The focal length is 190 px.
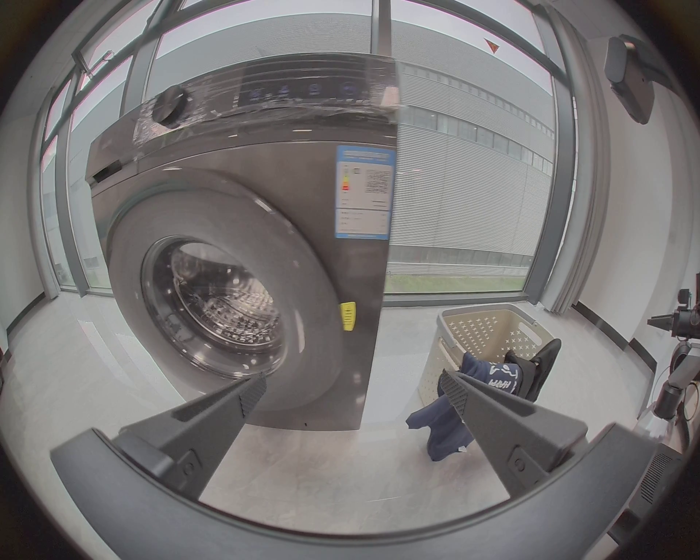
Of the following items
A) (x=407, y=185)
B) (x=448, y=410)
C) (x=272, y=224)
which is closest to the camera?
(x=272, y=224)

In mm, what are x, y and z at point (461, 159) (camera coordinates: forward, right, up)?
(873, 641, 692)

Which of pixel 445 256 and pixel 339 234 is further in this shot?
pixel 445 256

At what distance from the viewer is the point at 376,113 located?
0.532 ft

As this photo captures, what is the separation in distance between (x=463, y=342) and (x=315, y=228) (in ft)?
2.207

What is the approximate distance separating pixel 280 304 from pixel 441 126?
118.3cm

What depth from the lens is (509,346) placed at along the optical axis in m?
0.562

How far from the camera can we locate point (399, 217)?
1.011 metres

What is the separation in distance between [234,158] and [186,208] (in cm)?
9.3

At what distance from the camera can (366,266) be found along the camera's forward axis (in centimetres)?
25.3

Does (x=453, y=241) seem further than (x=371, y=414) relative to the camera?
Yes

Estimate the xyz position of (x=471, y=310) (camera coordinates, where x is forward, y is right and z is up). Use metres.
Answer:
(0.558, 0.404, -0.101)

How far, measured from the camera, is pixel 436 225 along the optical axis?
3.424 feet

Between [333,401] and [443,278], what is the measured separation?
3.727ft

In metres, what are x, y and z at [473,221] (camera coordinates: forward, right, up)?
(1.047, 0.787, 0.370)

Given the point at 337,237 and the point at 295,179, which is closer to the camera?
the point at 295,179

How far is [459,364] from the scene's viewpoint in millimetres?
392

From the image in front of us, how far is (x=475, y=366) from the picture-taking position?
340 millimetres

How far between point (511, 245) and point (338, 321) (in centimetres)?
155.1

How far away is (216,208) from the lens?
191 mm

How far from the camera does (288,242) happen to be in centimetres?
20.2

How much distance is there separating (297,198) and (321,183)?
0.109 feet

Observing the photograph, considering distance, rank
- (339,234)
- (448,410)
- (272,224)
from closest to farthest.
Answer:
(272,224)
(339,234)
(448,410)
